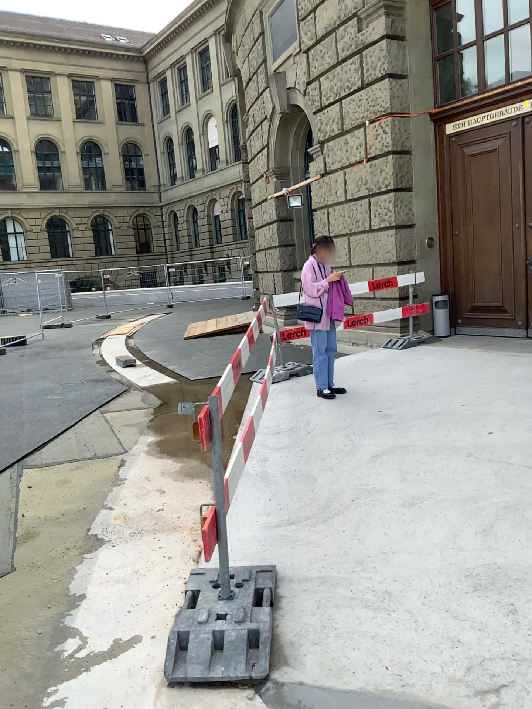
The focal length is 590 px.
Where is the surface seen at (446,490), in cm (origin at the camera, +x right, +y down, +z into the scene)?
(110, 84, 361)

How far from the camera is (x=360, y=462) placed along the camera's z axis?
4.18 m

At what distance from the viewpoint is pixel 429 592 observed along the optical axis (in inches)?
103

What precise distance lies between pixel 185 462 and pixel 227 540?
1829mm

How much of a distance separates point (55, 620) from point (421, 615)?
164 cm

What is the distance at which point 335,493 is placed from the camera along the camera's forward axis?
3.72m

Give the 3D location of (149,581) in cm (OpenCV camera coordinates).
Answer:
(-60, 117, 300)

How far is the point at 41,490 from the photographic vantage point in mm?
4645

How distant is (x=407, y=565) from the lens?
2.84 metres

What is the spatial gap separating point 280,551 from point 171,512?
1.05m

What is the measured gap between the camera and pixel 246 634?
90.0 inches

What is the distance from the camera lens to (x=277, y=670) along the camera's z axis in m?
2.22

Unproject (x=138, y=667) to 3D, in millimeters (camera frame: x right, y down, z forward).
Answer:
(-505, 1238, 2318)

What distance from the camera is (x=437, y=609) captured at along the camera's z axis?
2494mm

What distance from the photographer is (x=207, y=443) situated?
8.03 ft
